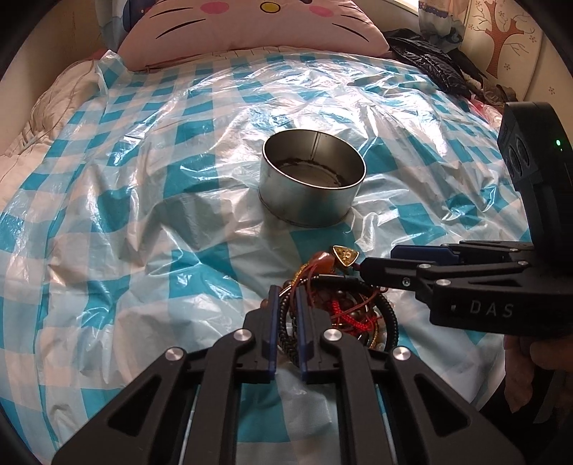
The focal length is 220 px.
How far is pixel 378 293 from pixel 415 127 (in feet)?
1.137

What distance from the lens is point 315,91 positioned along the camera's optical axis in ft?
1.219

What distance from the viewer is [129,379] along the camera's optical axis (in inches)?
4.03

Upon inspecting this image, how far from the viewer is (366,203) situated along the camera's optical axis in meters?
0.225

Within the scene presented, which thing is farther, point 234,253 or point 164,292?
point 234,253

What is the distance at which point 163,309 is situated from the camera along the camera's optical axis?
0.407ft

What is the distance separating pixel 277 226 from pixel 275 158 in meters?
0.078

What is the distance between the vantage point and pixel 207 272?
0.164 meters

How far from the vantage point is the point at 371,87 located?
1.535 feet

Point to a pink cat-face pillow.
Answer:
[258,28]

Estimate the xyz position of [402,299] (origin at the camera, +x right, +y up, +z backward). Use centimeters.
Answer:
(9.0, -4.7, -15.2)

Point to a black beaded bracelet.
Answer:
[284,334]

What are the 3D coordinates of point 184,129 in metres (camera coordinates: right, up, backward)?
(-0.145, 0.156, -0.259)

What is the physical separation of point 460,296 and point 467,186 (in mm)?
298

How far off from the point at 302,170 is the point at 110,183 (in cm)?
23.9

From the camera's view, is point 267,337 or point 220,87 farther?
point 220,87

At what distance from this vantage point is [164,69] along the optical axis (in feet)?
1.619

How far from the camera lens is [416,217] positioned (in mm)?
216

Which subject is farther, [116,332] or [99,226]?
[99,226]
